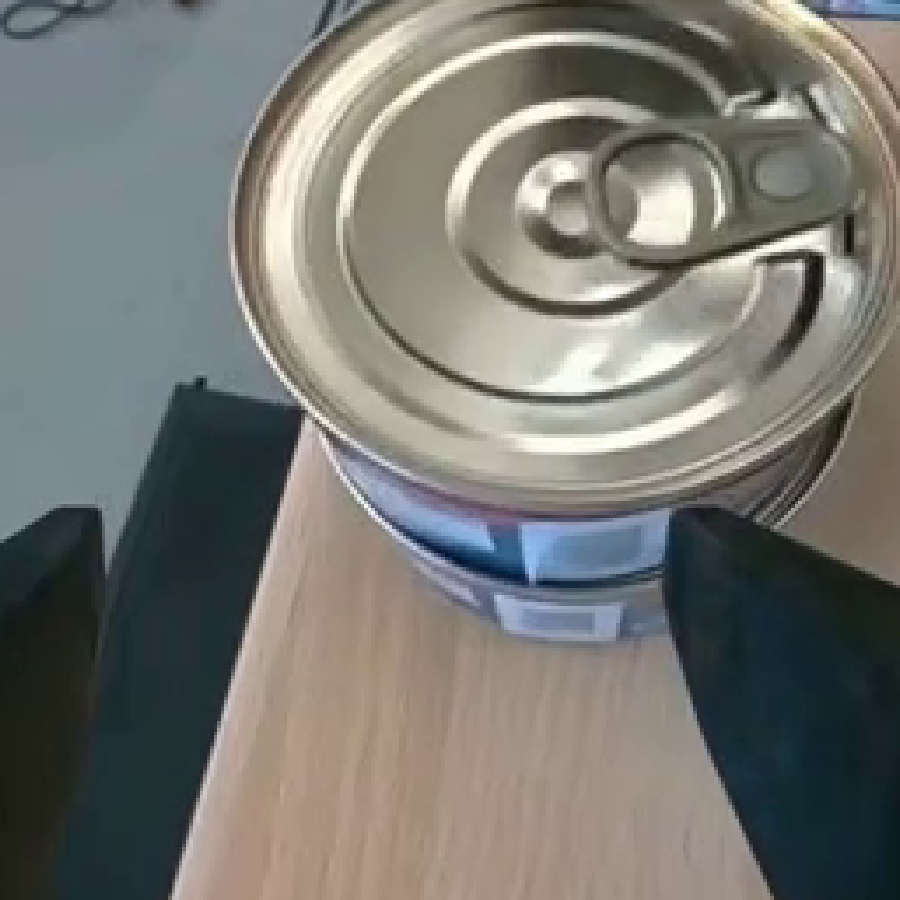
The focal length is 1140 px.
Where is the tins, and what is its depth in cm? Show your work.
Location: (579, 271)
Opposite edges: (338, 460), (838, 32)
Size in pixels = sqrt((838 - 338)^2 + (460 - 32)^2) = 658 px
Real size: about 8.8 cm
Distance from the camera = focal length * real size / size in pixels = 1140 * 8.8 / 658 = 15.2 cm
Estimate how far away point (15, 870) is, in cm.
8.3
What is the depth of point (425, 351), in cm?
14.7
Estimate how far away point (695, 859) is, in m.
0.183
